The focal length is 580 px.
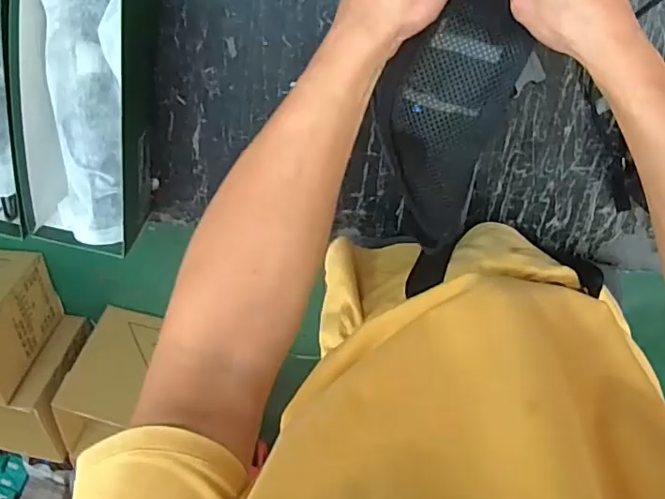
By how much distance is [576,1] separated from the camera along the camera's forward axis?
32.2 cm

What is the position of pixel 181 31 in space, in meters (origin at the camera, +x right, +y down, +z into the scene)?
(-0.154, -0.211, 0.529)

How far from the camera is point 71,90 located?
1.654 ft

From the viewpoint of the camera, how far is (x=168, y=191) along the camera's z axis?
641mm

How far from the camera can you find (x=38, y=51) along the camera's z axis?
1.602ft

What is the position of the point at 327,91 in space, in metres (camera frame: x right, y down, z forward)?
(-0.004, -0.095, 0.338)

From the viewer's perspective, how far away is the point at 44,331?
1.765 metres

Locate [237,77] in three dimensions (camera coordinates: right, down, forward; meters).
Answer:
(-0.097, -0.169, 0.551)

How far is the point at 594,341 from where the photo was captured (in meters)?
0.350

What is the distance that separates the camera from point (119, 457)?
26.3 centimetres

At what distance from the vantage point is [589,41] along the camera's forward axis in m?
0.325

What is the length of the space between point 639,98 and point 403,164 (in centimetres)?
20.8

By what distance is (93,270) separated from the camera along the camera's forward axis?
169.6 centimetres
